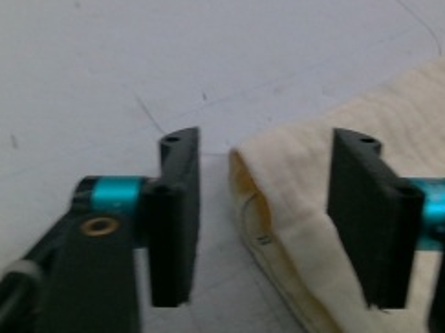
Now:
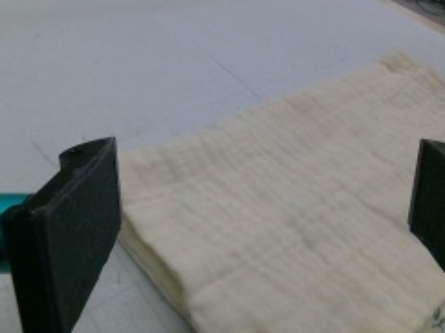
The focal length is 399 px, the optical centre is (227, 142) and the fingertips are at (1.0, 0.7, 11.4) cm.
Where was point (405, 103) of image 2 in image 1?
out of view
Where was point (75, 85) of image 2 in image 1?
[188, 13]
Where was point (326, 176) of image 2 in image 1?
out of view
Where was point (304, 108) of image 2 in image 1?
out of view
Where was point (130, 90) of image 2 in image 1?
[262, 23]
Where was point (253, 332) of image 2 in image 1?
out of view
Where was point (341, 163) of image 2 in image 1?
out of view
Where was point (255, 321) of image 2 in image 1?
out of view
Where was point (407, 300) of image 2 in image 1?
out of view
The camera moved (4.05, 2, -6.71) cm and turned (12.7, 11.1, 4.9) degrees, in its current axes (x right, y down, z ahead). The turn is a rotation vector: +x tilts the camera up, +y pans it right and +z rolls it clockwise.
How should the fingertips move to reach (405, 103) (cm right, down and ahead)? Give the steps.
In image 1: out of view, so can't triangulate
Estimated depth ~ 31.6 cm
Right of the camera ~ 14.2 cm
Down from the camera ~ -3.2 cm
Offset = (right, down, depth) - fingertips = (14.2, -3.2, 31.6) - (1.0, 0.7, 11.4) = (13.2, -3.9, 20.2) cm
Is that point where the fingertips would close? no
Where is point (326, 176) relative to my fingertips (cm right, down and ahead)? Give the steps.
In image 1: out of view, so can't triangulate
Estimated depth ~ 22.9 cm
Right of the camera = (x - centre x) * depth / focal length = (326 - 227) * 22.9 / 399 = 5.7 cm
Down from the camera = (y - centre y) * depth / focal length = (176 - 142) * 22.9 / 399 = 2.0 cm
Offset = (right, down, depth) - fingertips = (5.7, 2.0, 22.9) - (1.0, 0.7, 11.4) = (4.7, 1.3, 11.5) cm
Is that point where the fingertips would close? no
